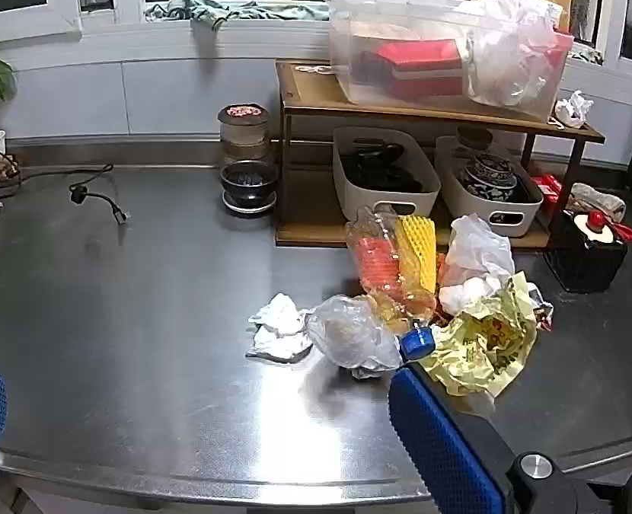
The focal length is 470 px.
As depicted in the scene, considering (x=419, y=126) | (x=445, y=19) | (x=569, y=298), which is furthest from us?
(x=419, y=126)

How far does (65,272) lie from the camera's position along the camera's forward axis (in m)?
0.528

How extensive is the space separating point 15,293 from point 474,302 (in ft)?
1.706

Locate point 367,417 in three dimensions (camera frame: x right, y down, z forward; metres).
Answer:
(0.053, 0.150, 0.424)

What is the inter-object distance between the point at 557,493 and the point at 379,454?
0.352 metres

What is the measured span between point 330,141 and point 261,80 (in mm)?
156

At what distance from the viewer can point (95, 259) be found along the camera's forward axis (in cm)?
55.6

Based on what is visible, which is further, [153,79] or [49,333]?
[153,79]

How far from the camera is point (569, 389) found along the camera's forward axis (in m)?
0.466

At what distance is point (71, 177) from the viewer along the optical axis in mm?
710

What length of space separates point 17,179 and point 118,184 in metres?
0.201

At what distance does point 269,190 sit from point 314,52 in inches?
9.62

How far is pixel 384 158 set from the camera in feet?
2.506

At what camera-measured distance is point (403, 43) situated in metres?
0.520

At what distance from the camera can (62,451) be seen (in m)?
0.344

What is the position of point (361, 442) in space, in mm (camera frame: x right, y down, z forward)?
(47, 166, 401)

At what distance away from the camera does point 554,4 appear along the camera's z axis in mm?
534

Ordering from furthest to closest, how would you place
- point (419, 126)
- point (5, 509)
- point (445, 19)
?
1. point (419, 126)
2. point (445, 19)
3. point (5, 509)

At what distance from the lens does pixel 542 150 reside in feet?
2.786

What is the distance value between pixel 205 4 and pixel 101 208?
14.42 inches

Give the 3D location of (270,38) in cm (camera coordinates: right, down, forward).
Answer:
(-5.8, -34.1, 67.8)

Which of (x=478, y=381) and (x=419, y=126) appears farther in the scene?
(x=419, y=126)
